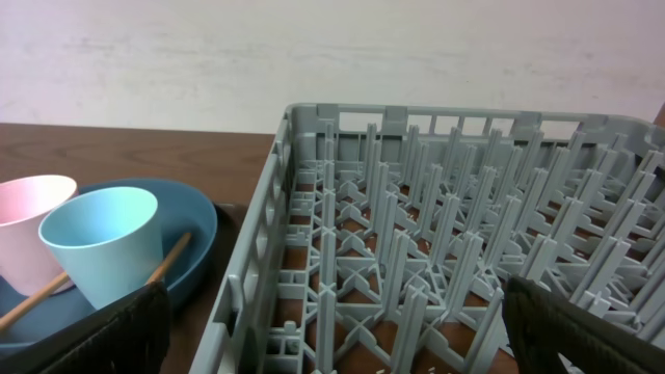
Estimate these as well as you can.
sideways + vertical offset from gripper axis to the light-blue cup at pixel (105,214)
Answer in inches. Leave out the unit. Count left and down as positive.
(+7.4, +2.7)
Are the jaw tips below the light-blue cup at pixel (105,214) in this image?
yes
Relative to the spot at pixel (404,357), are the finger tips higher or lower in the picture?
higher
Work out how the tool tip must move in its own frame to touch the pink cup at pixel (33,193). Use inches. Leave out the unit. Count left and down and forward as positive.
(+10.2, +2.2, +7.5)
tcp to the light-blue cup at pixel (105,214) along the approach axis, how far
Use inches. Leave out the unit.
6.8
